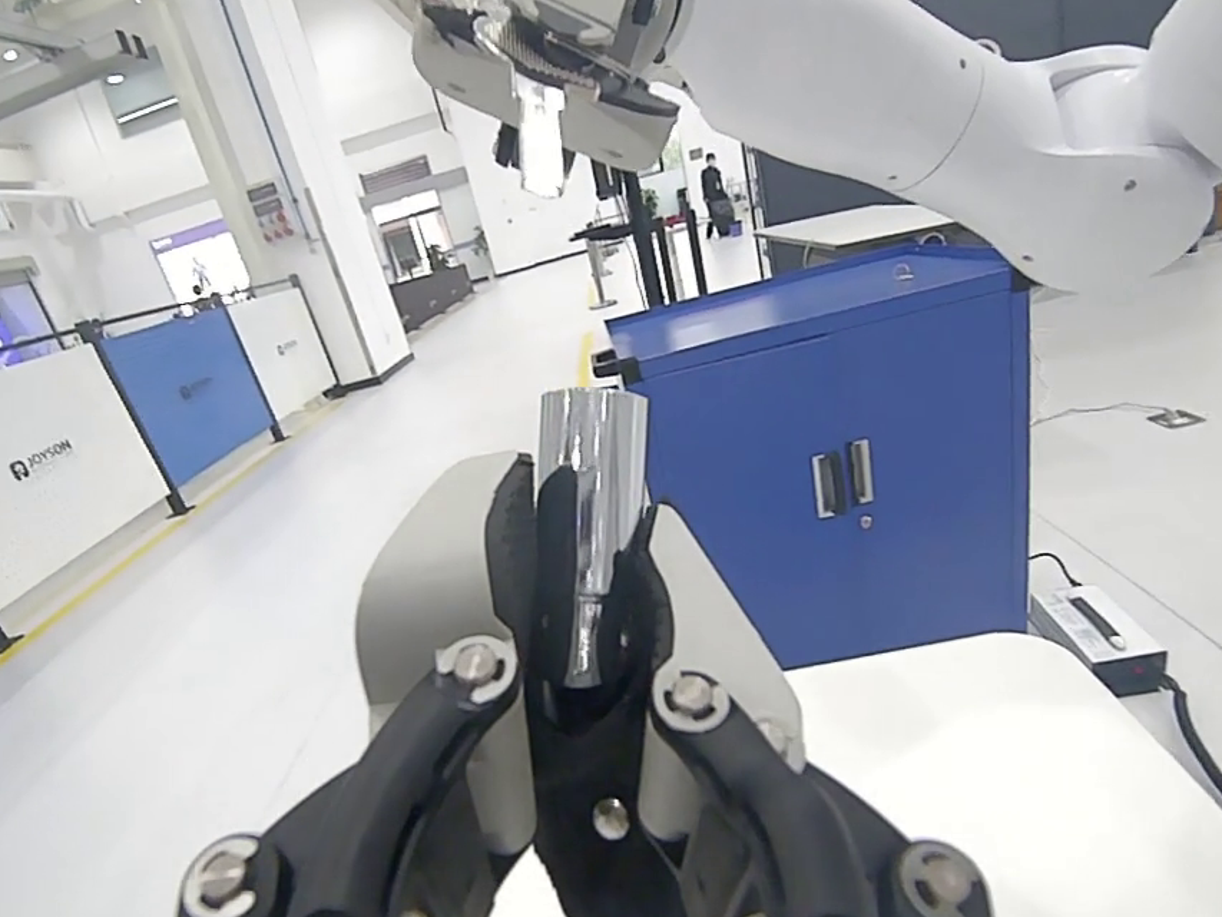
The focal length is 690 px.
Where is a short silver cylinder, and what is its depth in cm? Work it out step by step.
Position in the image: (595, 431)
Edges: (592, 390), (592, 685)
Size in the image = 685 - 390 = 295 px
Physical size ≈ 5.0 cm
Distance = focal length · physical size / size in the image = 690 · 5.0 / 295 = 11.7 cm
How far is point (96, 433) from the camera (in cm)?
353.7
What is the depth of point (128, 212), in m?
5.580
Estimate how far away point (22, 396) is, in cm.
315.8
